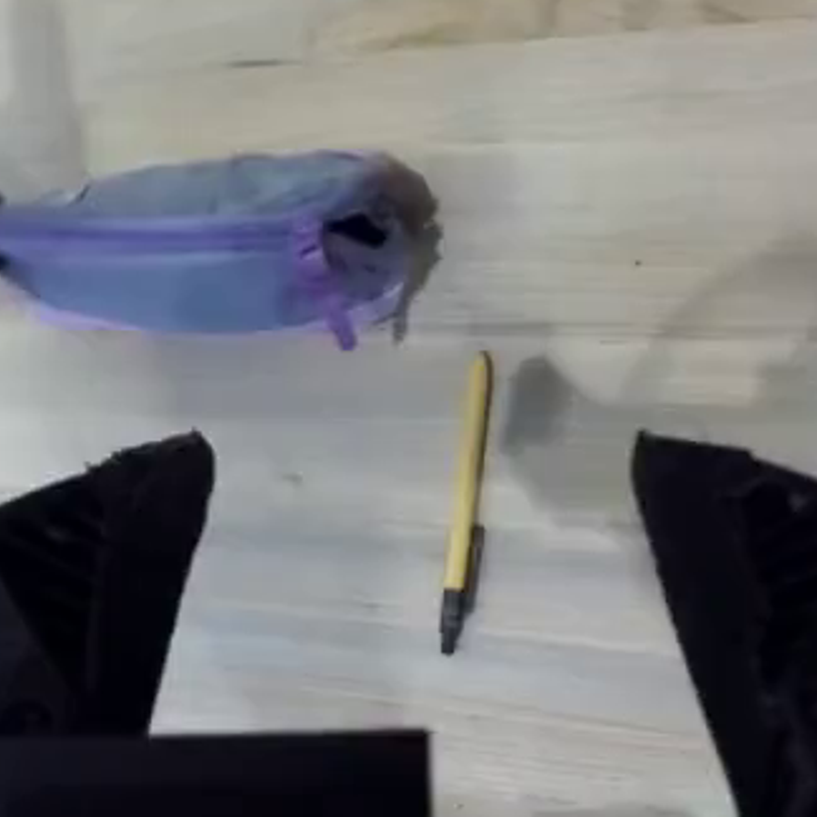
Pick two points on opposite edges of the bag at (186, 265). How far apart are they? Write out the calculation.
True size ≈ 7.3 cm
Opposite edges: (180, 331), (196, 165)
Apparent size = sqrt((196 - 180)^2 + (331 - 165)^2) = 167 px
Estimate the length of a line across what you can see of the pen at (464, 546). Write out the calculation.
True size ≈ 14.6 cm
Opposite edges: (452, 652), (487, 354)
Apparent size = sqrt((487 - 452)^2 + (652 - 354)^2) = 300 px
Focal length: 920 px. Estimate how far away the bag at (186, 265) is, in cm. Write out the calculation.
Depth = focal length * true size / apparent size = 920 * 7.3 / 167 = 40.2 cm
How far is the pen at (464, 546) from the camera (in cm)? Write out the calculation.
Depth = focal length * true size / apparent size = 920 * 14.6 / 300 = 44.8 cm
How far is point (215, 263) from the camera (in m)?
0.38
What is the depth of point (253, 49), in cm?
46.3
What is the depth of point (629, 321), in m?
0.42
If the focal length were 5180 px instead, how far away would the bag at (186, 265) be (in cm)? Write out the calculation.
Depth = focal length * true size / apparent size = 5180 * 7.3 / 167 = 226.4 cm
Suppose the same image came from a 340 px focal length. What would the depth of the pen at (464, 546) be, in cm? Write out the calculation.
Depth = focal length * true size / apparent size = 340 * 14.6 / 300 = 16.5 cm
